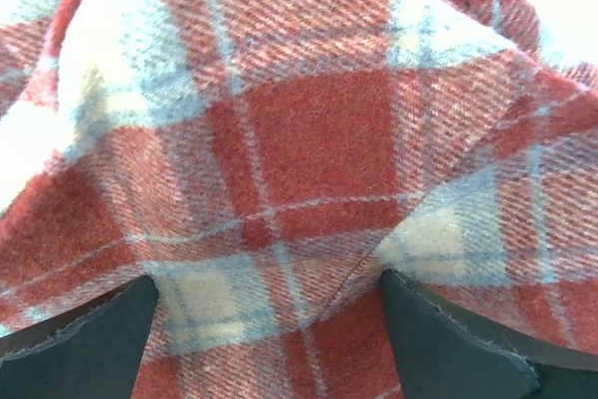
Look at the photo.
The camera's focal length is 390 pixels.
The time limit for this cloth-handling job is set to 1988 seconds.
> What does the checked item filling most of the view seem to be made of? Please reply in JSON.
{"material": "woven fabric"}
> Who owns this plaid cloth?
I can't tell who owns the cloth from a photo.
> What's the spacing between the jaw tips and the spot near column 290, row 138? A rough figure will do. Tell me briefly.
5 cm in a straight line.
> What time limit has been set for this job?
The time limit is 1988 seconds.
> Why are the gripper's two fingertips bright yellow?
They aren't bright yellow; the two fingertips are dark, close to black.
